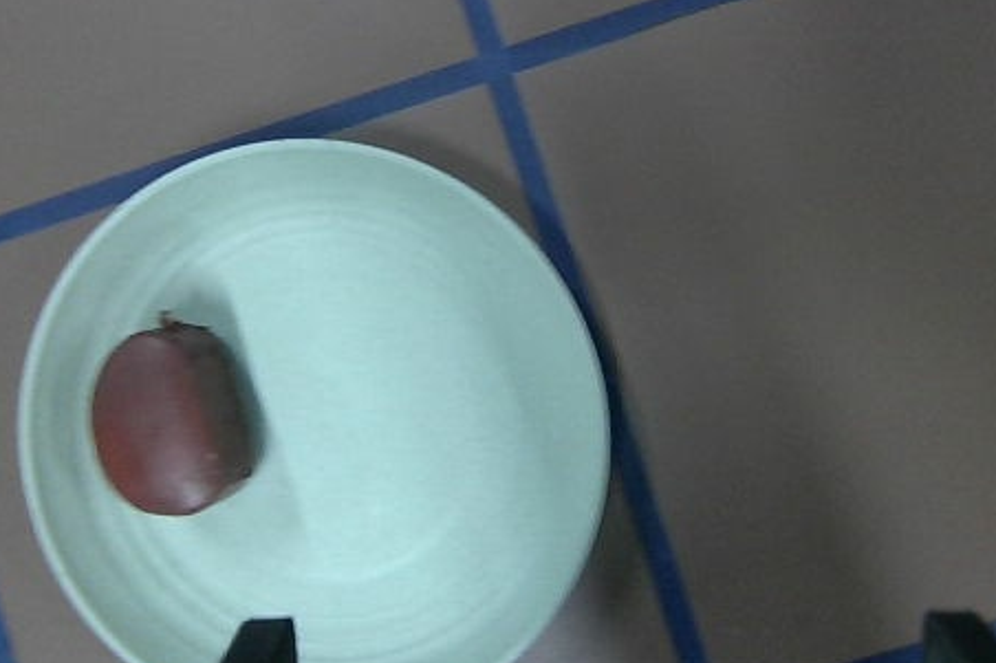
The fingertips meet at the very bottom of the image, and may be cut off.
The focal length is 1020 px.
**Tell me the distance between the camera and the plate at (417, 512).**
0.362 meters

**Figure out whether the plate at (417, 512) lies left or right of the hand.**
left

